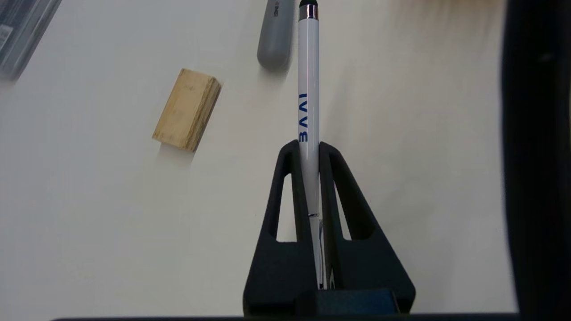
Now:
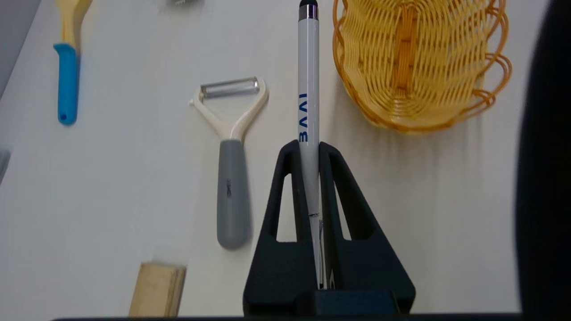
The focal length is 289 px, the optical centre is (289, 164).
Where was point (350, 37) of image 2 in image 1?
out of view
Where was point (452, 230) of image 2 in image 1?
[496, 92]
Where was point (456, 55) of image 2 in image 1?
out of view
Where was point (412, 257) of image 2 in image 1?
[448, 111]
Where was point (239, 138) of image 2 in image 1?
out of view
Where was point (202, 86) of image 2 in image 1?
out of view
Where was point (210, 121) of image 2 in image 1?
out of view
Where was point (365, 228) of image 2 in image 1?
on the gripper
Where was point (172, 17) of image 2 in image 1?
out of view
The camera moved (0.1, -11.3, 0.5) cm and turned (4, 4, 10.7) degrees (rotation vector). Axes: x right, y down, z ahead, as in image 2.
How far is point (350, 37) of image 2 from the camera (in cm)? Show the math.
Same point in image 1: out of view, so can't triangulate
Depth ≈ 22.8 cm
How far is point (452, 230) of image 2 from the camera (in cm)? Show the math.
Same point in image 1: (496, 92)
Lens distortion: small
Corrected for the turn = (496, 92) rotated by (-4, -4, -10.7) degrees = (450, 83)
Parallax in y = 83 - 230 = -147 px
Pixels from centre = 83 - 164 = -81 px
Depth = (focal length · move down - pixels from centre · move ahead) / parallax = (289 · (-11.3) - (-81) · 0.5) / (-147) = (-3265.7 - (-40.5)) / (-147) = -3225.2 / (-147) = 21.9 cm
